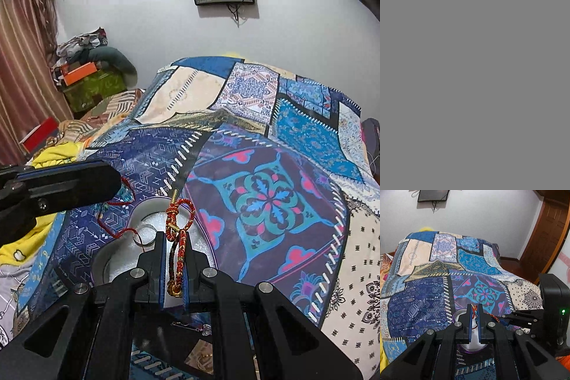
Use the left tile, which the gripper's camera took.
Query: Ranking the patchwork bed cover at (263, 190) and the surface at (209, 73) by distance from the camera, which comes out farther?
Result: surface at (209, 73)
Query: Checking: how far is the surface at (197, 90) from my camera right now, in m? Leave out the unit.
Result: 0.494
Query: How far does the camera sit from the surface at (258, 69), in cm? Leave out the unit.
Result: 50.8
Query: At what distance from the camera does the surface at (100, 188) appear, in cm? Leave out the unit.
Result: 7.4
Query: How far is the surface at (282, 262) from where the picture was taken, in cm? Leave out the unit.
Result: 14.3
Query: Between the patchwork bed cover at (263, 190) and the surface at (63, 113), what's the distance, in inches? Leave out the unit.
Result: 75.5
